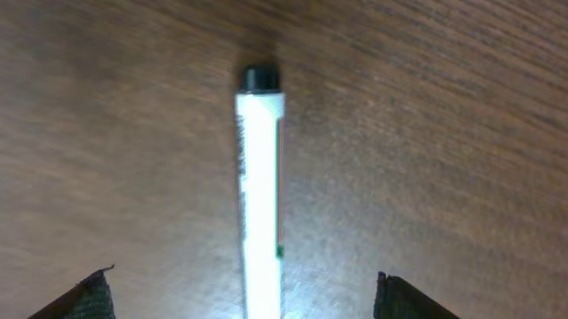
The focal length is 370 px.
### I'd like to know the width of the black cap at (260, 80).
1.2 cm

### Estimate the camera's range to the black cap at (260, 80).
11.9 cm

